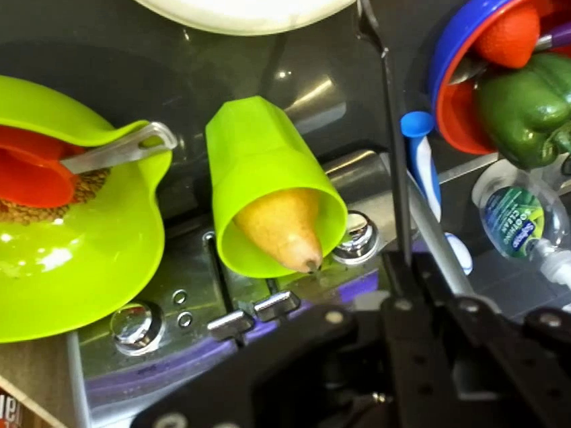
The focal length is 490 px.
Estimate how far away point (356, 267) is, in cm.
34.9
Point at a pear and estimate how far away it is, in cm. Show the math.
Location: (274, 220)
Endpoints: (275, 191), (280, 263)
Apparent span = sqrt((280 - 275)**2 + (263 - 191)**2) = 72 px
Actual span ~ 4.3 cm
Distance from the camera = focal length * actual span / apparent span = 490 * 4.3 / 72 = 29.3 cm
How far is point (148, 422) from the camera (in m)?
0.085
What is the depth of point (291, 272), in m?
0.341
